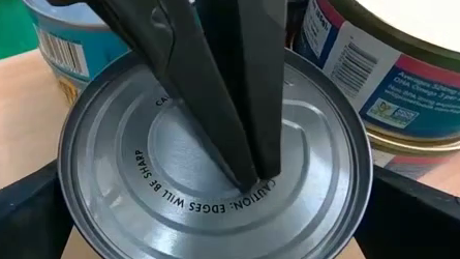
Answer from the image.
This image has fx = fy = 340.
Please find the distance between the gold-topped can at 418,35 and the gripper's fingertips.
Approx. 0.069 m.
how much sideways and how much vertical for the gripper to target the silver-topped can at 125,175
Left 0.025 m, up 0.013 m.
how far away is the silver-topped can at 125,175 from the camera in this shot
Approx. 0.085 m.
